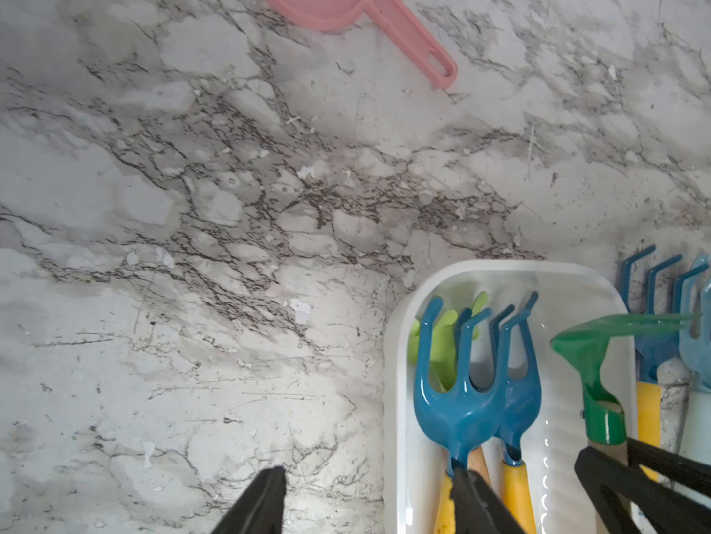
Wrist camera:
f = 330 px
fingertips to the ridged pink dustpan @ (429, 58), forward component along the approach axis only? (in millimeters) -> ~241 mm
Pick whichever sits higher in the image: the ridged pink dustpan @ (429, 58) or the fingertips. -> the ridged pink dustpan @ (429, 58)
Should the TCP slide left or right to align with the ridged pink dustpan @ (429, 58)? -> right
